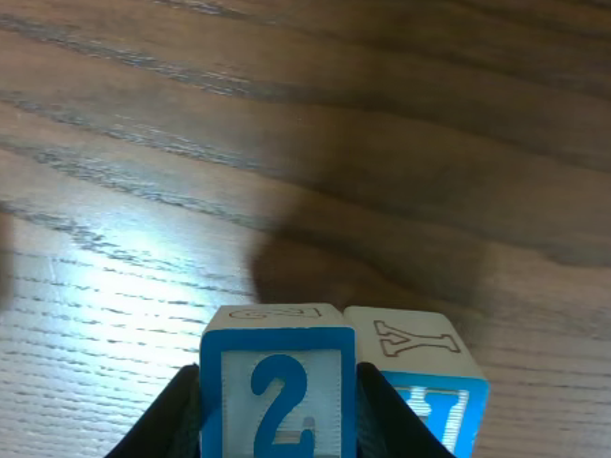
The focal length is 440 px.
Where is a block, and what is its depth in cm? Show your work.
Pixel: (277, 348)
Opposite edges: (202, 392), (353, 392)
Size in pixels = 353 - 202 = 151 px
Actual size: about 2.8 cm
Depth = focal length * actual size / size in pixels = 440 * 2.8 / 151 = 8.2 cm
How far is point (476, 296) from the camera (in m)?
0.125
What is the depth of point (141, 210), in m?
0.121
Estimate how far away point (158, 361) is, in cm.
13.7
